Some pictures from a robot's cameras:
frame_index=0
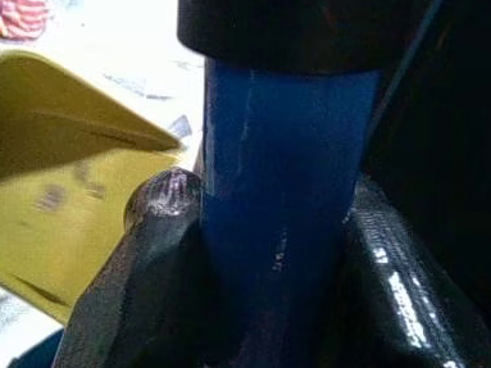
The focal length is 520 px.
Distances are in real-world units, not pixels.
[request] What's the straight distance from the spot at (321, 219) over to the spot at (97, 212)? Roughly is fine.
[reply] About 22 in
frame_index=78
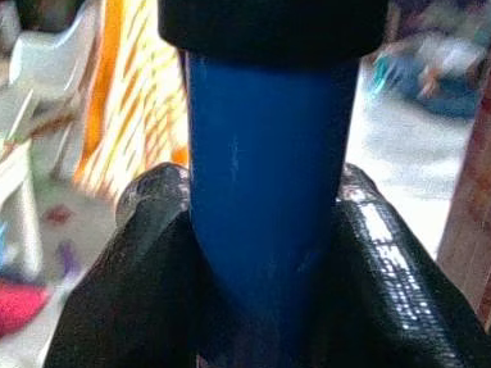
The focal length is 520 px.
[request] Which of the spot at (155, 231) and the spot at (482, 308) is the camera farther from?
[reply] The spot at (482, 308)
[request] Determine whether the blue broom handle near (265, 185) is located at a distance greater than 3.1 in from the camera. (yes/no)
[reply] No
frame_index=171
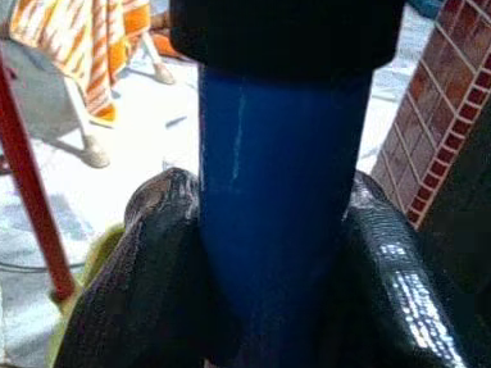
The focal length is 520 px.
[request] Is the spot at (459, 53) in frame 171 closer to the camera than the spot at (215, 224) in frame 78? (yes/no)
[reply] No
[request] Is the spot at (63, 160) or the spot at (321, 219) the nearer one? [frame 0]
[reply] The spot at (321, 219)
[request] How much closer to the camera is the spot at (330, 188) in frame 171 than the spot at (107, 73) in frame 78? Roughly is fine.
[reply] 49 in
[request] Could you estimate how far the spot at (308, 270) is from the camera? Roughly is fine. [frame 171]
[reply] About 3 in
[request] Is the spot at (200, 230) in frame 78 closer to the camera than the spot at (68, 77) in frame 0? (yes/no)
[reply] Yes
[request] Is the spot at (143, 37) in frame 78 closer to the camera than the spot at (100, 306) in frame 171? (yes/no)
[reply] No
